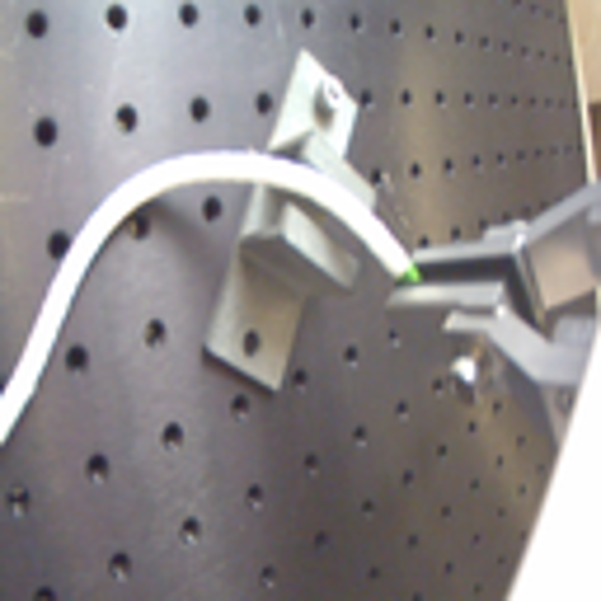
Depth-wise, which is further back, the spot at pixel 279,143 or the spot at pixel 504,86? Use a full sentence. Depth comparison of the spot at pixel 279,143 and the spot at pixel 504,86: the farther is the spot at pixel 504,86.
How far away from the viewer does the spot at pixel 274,401 sit? Round it. Use a full sentence. The distance between the camera and the spot at pixel 274,401 comes out to 0.17 m.
The spot at pixel 321,462 — depth? Round it. Use a full sentence. The z-distance from the camera to the spot at pixel 321,462 is 0.18 m.
Check whether the distance from the camera to the spot at pixel 39,246 exceeds 0.26 m. No
What is the distance between the camera and the spot at pixel 269,274? Round it. Use a full sentence. The spot at pixel 269,274 appears at a camera distance of 0.17 m.
How far back from the lens is the spot at pixel 82,227? Round it. Use a full sentence. The estimated depth of the spot at pixel 82,227 from the camera is 0.13 m.
